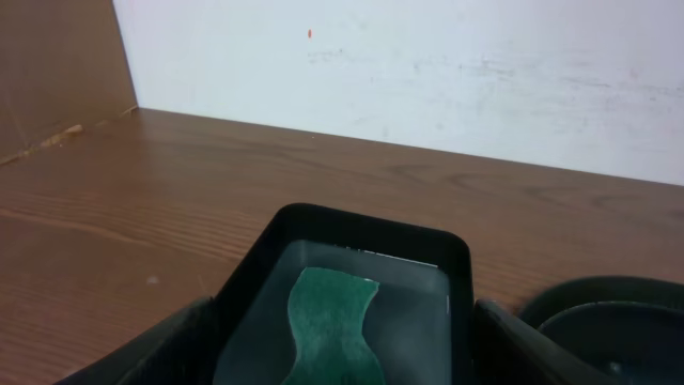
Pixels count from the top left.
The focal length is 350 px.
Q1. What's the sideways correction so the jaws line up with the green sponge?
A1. Looks like 0.4 inches left.

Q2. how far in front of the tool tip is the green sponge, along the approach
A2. Something like 5.6 inches.

